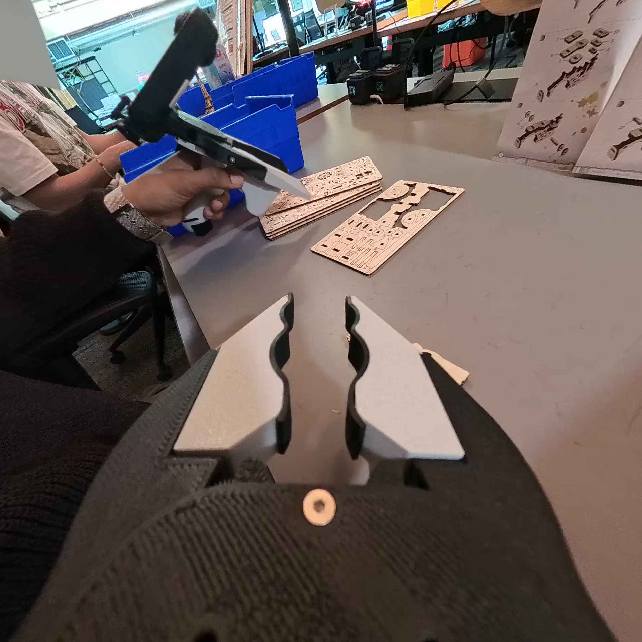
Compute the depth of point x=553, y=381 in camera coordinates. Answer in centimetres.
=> It's roughly 15.5 cm from the lens.
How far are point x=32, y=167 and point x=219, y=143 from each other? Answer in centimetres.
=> Estimated: 72.6 cm.
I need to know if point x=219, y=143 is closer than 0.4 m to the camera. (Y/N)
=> Y
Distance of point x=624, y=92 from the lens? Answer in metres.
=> It's 0.230 m away.
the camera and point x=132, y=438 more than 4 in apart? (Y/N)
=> N
